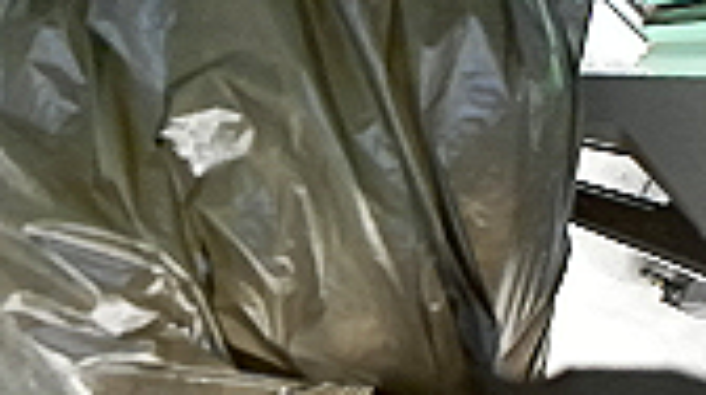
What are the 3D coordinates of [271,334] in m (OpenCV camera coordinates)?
(-0.031, 0.052, 0.146)

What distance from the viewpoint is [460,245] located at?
13.5 centimetres

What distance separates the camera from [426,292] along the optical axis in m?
0.14

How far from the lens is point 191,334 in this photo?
0.15m

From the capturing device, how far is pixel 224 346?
0.15m

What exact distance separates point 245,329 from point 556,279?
12.4 cm

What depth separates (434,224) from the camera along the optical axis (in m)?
0.13

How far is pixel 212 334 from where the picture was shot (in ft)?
0.49

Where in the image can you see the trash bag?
[346,212]

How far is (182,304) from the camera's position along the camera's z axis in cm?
14.7

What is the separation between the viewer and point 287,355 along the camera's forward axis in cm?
14.7

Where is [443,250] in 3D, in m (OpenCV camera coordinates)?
(0.032, 0.018, 0.135)

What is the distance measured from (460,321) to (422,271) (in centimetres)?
2.4
